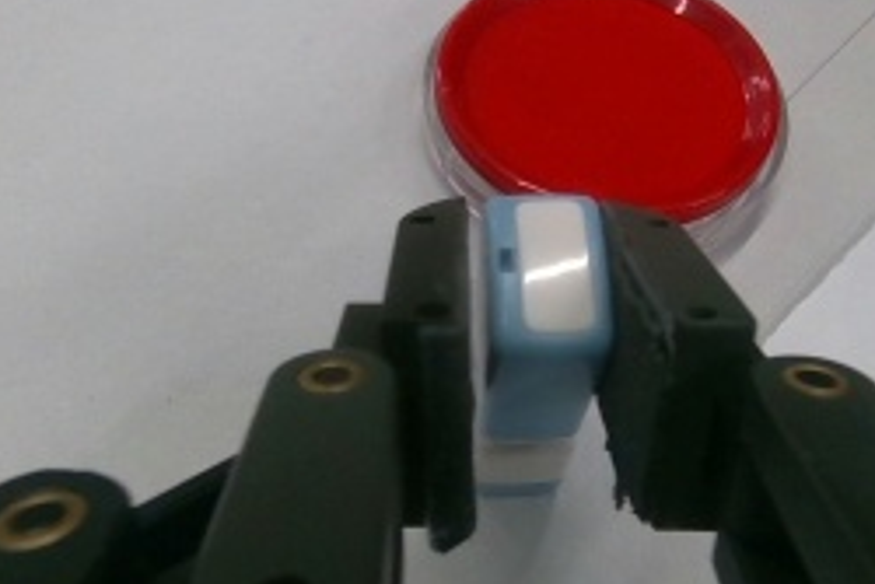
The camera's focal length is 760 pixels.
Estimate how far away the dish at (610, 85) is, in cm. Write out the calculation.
Physical span ≈ 7.4 cm
Edges: (440, 56), (778, 115)
Span in pixels = √((778 - 440)² + (115 - 56)²) = 343 px
Distance from the camera = focal length × physical span / span in pixels = 760 × 7.4 / 343 = 16.4 cm
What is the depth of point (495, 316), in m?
0.097
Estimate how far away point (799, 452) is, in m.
0.066
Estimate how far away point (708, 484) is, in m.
0.086
